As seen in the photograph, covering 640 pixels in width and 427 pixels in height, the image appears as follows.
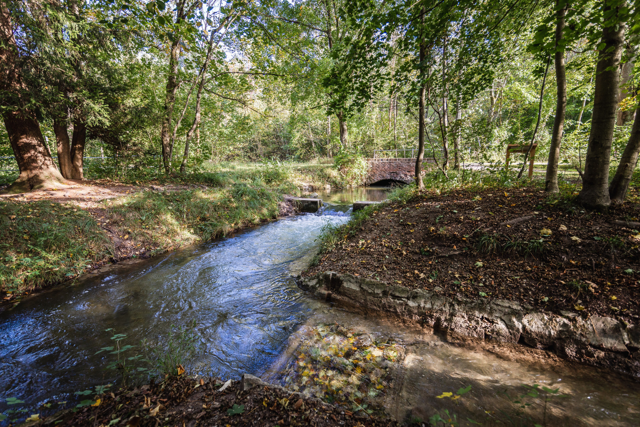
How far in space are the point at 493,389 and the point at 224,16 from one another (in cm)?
1238

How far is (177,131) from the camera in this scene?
1145 centimetres

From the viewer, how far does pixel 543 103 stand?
599 inches

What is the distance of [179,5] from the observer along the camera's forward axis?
884 cm

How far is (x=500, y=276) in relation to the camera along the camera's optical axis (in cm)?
308

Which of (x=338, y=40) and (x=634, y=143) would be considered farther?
(x=338, y=40)

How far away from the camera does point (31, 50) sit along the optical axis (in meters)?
6.13

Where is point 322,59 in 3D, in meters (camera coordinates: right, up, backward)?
(0.15, 7.89, -12.41)

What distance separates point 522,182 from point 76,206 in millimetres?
10591

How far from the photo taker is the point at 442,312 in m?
2.93

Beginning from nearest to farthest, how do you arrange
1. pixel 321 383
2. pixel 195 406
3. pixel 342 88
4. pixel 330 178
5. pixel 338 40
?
pixel 195 406
pixel 321 383
pixel 342 88
pixel 338 40
pixel 330 178

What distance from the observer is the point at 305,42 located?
33.5 feet

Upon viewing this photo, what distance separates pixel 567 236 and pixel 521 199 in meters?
1.70

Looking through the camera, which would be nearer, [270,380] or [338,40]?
[270,380]

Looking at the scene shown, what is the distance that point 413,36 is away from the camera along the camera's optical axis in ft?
11.6

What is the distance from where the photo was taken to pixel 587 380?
2084 millimetres

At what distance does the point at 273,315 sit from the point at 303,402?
1.79 meters

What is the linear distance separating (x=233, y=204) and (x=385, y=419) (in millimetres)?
7750

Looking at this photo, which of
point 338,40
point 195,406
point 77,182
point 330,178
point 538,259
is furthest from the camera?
point 330,178

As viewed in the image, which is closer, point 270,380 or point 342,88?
point 270,380

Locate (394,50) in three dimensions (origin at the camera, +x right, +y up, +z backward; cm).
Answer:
(107, 235, -348)

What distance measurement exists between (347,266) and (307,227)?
4.22m

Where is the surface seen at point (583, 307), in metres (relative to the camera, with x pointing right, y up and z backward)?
(2.65, -0.94, -2.44)
